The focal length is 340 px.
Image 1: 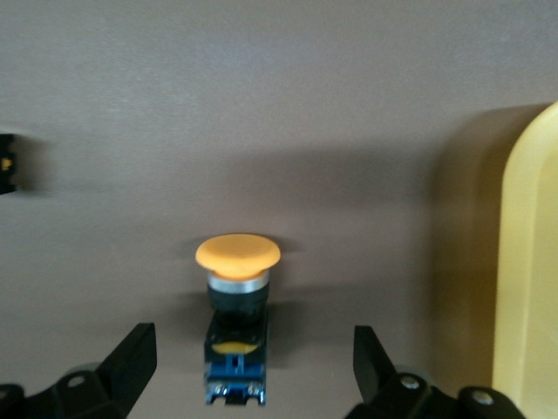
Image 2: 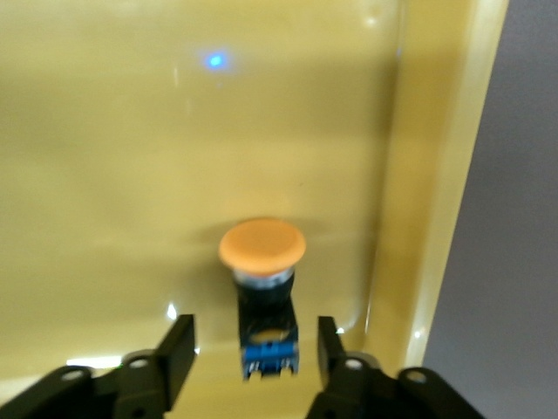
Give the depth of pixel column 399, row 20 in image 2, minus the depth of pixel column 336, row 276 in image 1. -0.045 m
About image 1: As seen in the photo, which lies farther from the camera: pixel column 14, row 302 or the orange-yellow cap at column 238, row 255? Pixel column 14, row 302
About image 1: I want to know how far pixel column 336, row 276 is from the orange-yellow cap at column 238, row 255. 0.058 m
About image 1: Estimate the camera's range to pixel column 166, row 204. 0.173 m
